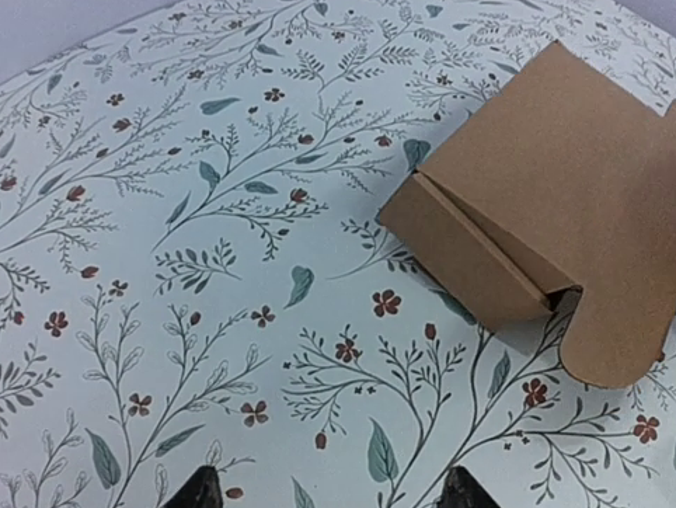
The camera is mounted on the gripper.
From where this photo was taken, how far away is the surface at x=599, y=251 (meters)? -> 0.211 m
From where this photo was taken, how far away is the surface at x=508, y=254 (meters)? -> 0.224 m
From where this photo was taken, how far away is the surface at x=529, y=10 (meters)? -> 0.467 m
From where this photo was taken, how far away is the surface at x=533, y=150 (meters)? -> 0.255 m
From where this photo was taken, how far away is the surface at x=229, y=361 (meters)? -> 0.245 m
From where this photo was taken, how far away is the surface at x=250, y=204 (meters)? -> 0.304 m
